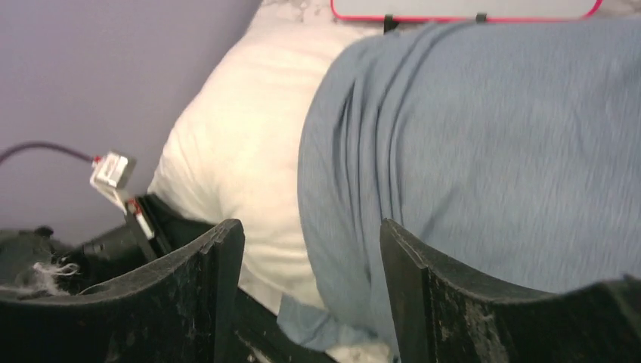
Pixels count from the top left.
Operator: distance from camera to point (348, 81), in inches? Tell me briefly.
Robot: The distance between the lens and point (348, 81) is 11.8 inches.
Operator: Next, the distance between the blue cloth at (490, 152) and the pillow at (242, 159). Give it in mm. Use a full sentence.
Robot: A straight line from the blue cloth at (490, 152) to the pillow at (242, 159) would be 233 millimeters long.
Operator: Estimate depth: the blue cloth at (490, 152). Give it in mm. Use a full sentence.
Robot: In this image, the depth of the blue cloth at (490, 152) is roughly 227 millimeters.
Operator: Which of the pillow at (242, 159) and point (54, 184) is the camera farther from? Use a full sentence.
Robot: Of the pillow at (242, 159) and point (54, 184), the one with the larger depth is point (54, 184).
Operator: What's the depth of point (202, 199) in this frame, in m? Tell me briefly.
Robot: Point (202, 199) appears at a camera distance of 0.386 meters.
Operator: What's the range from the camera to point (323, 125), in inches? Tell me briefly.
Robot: The z-distance from the camera to point (323, 125) is 11.7 inches.
